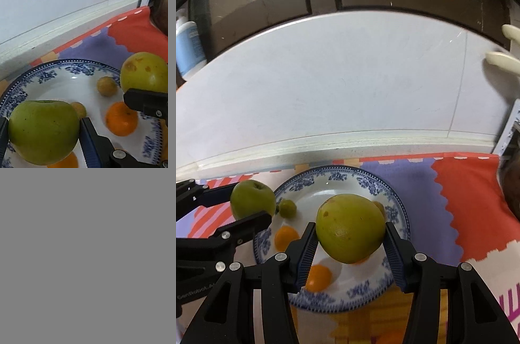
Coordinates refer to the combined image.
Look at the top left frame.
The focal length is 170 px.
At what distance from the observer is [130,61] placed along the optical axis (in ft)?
0.498

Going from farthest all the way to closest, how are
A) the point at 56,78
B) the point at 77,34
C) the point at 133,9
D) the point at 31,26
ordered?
the point at 133,9 > the point at 77,34 > the point at 56,78 > the point at 31,26

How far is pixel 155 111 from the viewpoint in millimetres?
120

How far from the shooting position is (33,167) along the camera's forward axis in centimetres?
17.1

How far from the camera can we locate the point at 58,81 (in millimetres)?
249

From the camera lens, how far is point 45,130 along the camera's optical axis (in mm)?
98

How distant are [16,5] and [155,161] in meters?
0.258

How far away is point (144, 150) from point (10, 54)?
21.7 centimetres

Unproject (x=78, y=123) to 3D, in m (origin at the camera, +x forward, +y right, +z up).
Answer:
(0.116, -0.003, -0.026)

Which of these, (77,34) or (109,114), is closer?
(109,114)

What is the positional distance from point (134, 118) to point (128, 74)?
0.249 ft

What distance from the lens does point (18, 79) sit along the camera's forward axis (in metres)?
0.231

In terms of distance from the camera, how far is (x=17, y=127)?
0.322ft

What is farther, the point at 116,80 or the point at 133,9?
the point at 133,9

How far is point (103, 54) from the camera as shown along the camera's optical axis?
302 mm

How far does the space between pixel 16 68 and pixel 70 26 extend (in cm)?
11.3

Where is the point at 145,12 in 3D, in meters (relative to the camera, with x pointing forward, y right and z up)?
(0.389, 0.162, 0.172)
